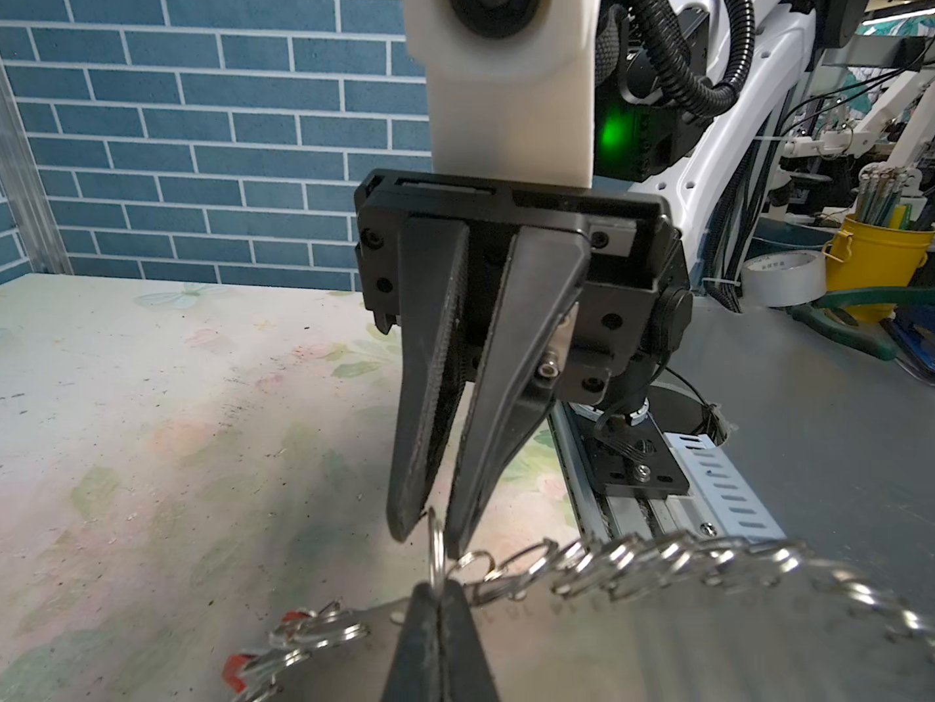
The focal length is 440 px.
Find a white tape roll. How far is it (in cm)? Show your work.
Position in the image: (781, 279)
Edge pixels: (780, 252), (787, 305)
Span in the image = sqrt((787 - 780)**2 + (305 - 252)**2) = 53 px
Physical span ~ 7.1 cm
Depth = focal length * physical span / span in the image = 440 * 7.1 / 53 = 58.9 cm
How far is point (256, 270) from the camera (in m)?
0.69
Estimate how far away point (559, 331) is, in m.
0.13
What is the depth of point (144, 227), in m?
0.67
